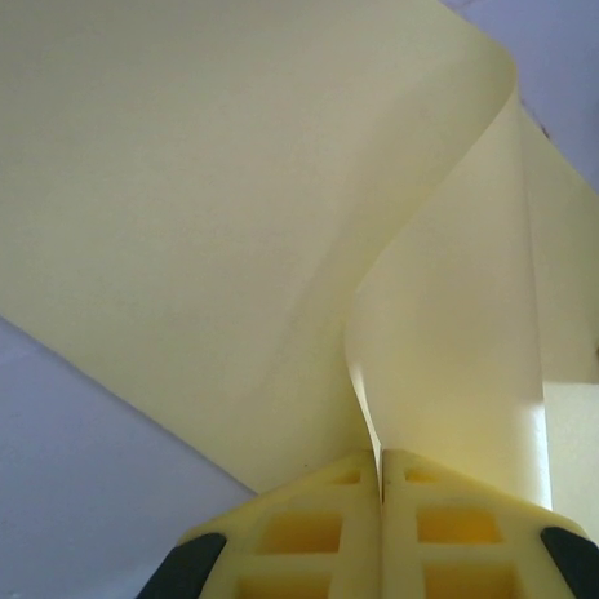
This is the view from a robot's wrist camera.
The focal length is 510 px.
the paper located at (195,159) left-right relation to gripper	left
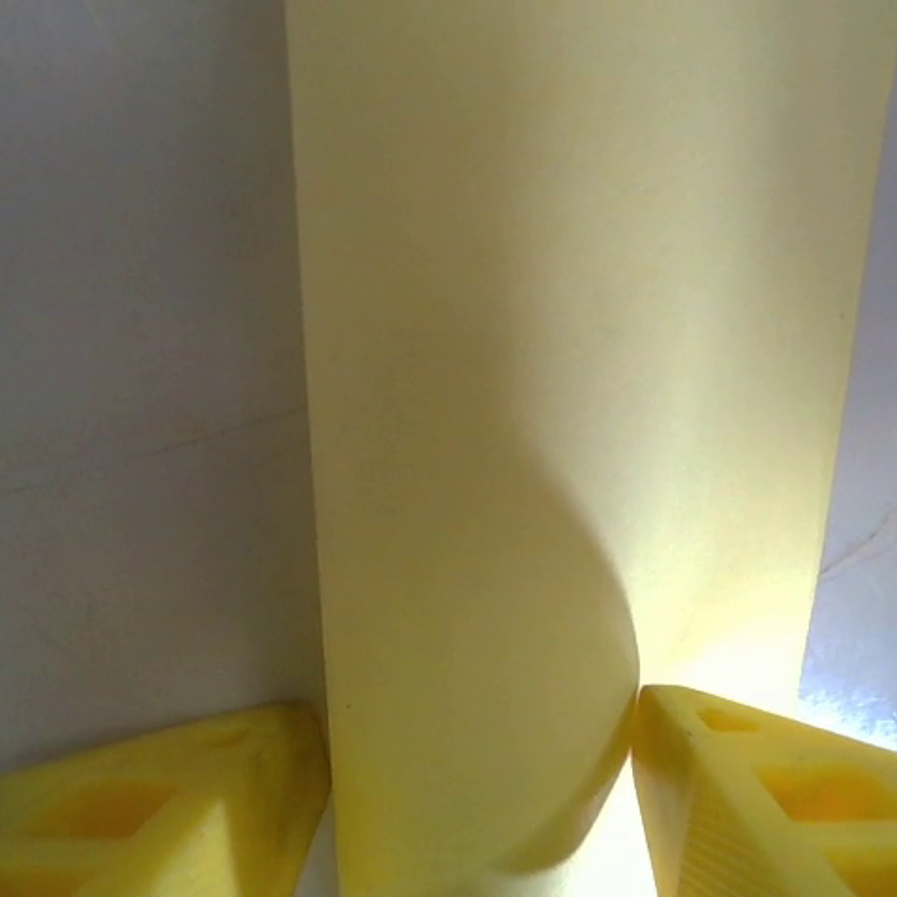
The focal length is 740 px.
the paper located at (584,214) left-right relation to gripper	right
